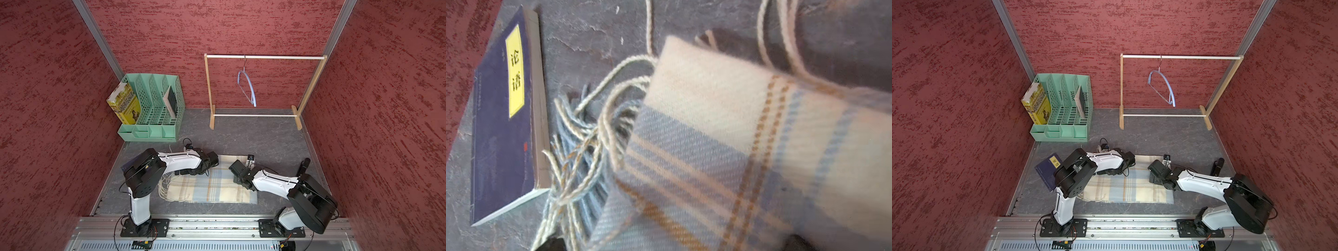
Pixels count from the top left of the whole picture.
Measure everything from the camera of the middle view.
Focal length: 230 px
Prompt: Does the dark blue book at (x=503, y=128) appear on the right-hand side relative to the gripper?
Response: No.

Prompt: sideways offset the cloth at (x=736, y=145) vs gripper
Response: 2.8cm to the right.

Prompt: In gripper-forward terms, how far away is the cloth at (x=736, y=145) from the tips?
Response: Approx. 2.1cm.

